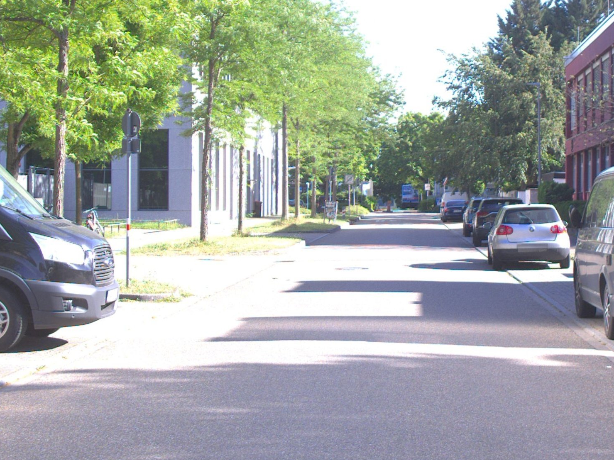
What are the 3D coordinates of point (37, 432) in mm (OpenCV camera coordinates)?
(-1776, 1327, 9398)

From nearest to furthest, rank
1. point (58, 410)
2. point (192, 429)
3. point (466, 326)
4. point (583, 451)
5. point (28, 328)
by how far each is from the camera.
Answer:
point (583, 451) → point (192, 429) → point (58, 410) → point (28, 328) → point (466, 326)

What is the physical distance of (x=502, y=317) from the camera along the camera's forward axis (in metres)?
18.4

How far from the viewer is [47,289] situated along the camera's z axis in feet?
46.6

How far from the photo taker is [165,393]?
37.0ft

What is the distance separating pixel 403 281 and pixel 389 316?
7638mm

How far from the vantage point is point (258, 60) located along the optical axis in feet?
128

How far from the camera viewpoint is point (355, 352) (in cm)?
1405

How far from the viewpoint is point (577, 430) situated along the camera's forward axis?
9.70 m

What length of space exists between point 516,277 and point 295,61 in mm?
15230

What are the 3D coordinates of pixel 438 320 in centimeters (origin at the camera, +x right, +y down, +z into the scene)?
(164, 112, 1767)

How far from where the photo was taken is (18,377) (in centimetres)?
1219

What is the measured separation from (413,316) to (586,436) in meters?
8.89

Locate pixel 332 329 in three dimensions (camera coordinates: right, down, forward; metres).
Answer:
(0.29, 1.14, 16.42)

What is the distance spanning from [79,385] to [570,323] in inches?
320

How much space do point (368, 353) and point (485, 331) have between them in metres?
3.05

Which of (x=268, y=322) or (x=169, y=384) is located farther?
(x=268, y=322)

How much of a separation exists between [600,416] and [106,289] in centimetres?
594

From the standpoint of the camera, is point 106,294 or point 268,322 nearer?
point 106,294

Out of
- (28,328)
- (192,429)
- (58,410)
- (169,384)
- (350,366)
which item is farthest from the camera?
(28,328)

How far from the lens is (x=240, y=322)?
17.4 meters

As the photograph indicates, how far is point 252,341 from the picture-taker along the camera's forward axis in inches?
592
